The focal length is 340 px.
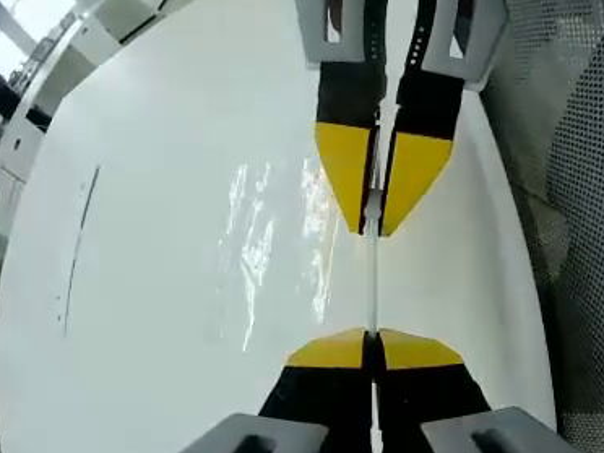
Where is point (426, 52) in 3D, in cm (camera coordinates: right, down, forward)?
(4.3, -6.1, 10.4)

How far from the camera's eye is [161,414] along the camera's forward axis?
0.938 feet

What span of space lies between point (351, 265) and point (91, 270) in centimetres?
38.9

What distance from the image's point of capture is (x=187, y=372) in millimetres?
287

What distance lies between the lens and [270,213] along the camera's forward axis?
0.303 m

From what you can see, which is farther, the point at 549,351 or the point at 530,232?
the point at 530,232

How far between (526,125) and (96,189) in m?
0.598

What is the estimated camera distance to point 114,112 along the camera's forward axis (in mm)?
599

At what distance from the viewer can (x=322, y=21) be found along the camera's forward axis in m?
0.111

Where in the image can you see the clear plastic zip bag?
[265, 242]

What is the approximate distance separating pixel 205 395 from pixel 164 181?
0.255 meters

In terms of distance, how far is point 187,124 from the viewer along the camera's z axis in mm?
429

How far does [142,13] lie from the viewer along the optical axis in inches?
130.79

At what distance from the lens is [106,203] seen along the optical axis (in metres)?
0.466

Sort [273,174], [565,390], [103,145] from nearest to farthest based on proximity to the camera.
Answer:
[565,390] → [273,174] → [103,145]

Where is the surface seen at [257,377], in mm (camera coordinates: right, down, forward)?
(-39, 120, 254)

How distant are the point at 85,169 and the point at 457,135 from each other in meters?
0.641

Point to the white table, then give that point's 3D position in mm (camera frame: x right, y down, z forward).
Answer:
(132,315), at (-196, 107, 350)

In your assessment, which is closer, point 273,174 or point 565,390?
point 565,390
